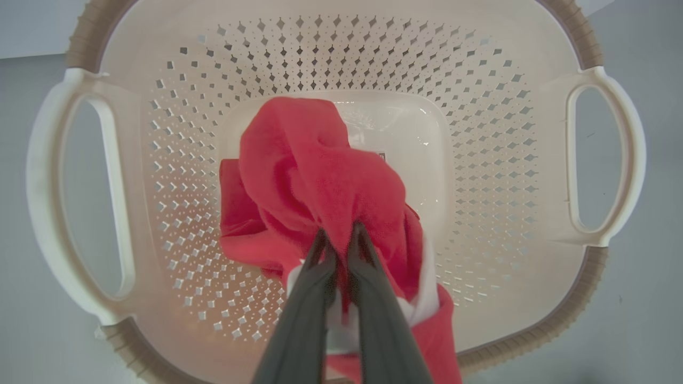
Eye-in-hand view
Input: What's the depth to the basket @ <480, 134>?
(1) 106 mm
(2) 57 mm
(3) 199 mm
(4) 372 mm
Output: 3
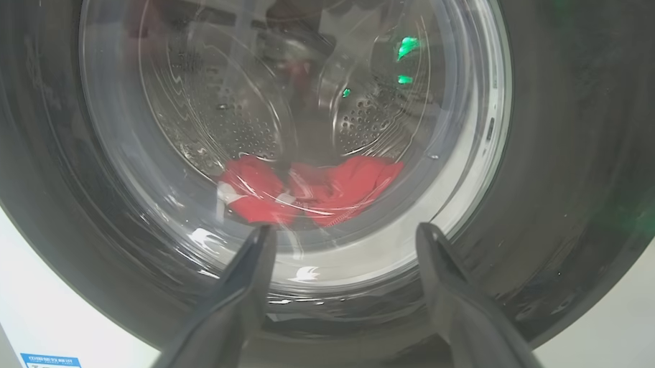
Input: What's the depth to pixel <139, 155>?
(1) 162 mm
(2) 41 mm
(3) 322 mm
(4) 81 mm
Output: 3
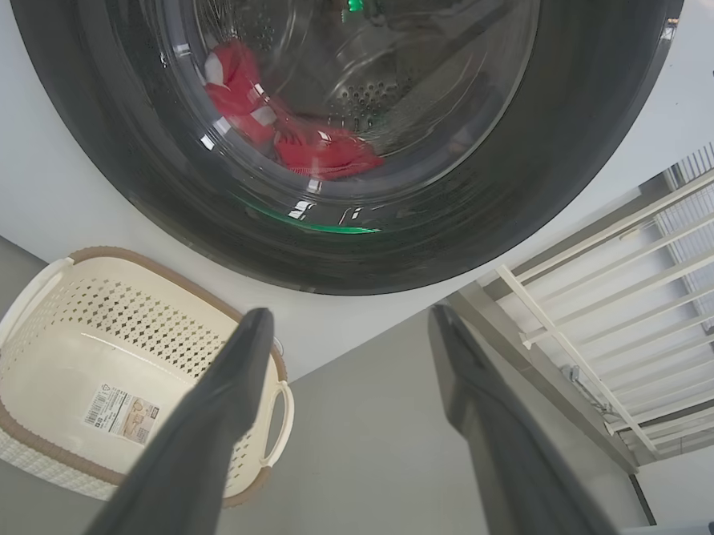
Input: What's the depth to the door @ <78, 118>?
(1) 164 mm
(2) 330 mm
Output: 2
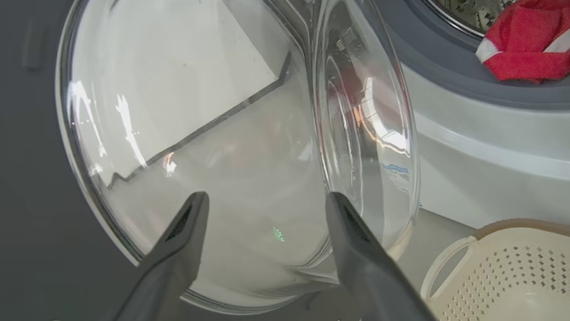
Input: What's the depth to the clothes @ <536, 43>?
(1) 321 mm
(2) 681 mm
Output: 1
